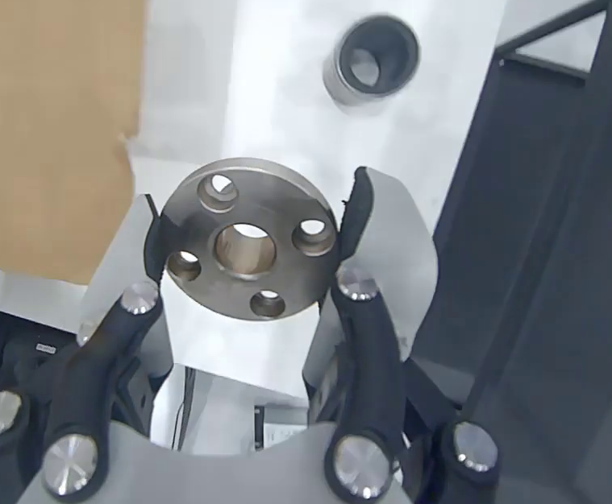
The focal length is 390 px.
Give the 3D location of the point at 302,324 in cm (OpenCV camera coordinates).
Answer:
(-0.7, 6.7, 36.6)

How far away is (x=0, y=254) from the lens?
6.61 inches

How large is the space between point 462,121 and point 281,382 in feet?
0.913

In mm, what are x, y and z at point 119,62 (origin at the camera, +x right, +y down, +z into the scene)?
(-79, -80, 144)

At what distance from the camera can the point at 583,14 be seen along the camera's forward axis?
0.557m

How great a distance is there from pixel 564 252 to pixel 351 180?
406 millimetres

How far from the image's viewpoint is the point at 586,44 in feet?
2.958

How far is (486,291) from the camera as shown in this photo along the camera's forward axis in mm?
983

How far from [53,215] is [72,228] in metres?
0.011

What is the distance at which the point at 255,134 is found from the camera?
311 mm

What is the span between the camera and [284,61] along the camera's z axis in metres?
0.295

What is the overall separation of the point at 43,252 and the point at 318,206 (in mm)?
144

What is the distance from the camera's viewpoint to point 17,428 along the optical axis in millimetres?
63

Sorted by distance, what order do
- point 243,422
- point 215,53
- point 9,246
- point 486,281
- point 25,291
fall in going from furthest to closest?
point 243,422, point 486,281, point 25,291, point 215,53, point 9,246

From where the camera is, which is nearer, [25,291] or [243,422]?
[25,291]

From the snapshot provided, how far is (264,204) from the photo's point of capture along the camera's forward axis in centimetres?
10.8

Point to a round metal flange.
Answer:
(246, 249)

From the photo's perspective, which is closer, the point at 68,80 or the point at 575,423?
the point at 68,80
